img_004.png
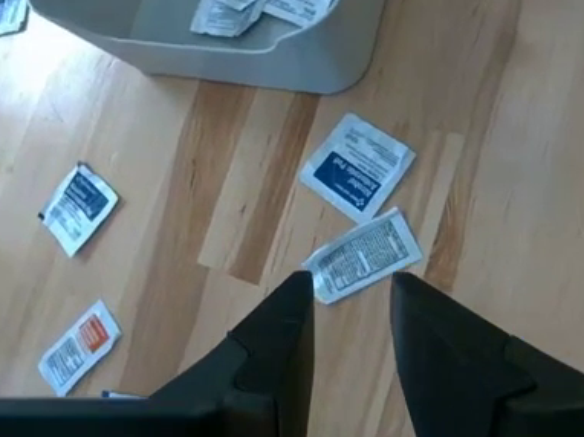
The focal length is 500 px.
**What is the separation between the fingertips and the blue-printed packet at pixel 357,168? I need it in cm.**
17.9

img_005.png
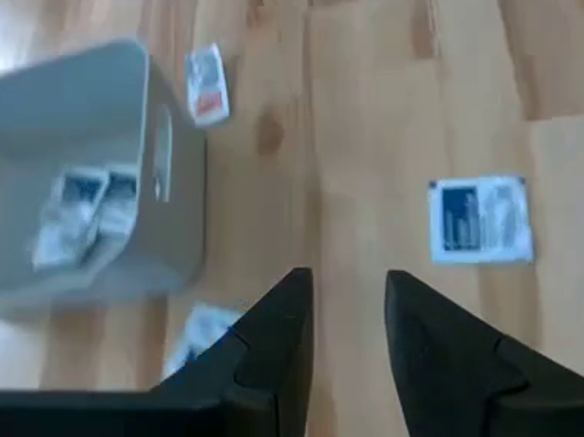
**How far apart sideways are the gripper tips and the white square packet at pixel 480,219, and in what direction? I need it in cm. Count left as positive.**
-8.2

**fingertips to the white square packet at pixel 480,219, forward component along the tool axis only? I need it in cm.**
15.6

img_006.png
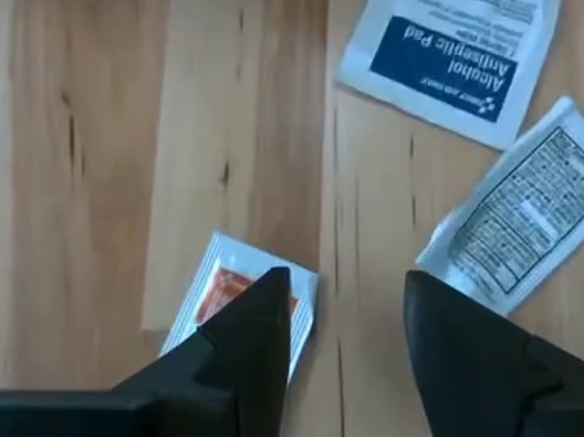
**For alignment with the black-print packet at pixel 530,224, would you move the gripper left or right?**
right

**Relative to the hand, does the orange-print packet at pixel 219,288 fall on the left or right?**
left

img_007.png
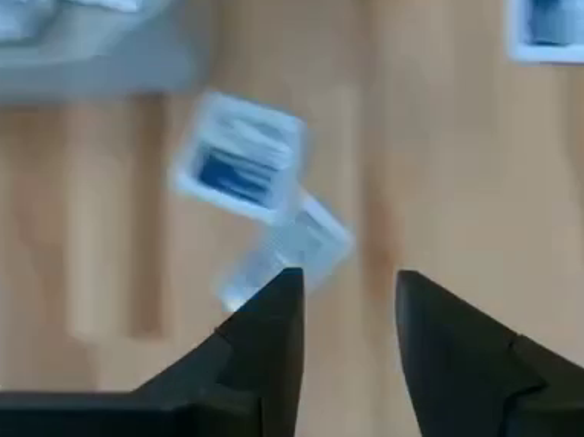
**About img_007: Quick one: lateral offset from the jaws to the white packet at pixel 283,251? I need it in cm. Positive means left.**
2.3

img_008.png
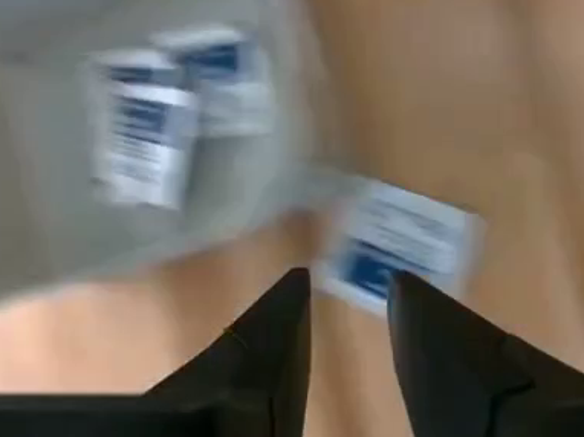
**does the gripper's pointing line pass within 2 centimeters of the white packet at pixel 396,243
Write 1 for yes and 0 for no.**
0

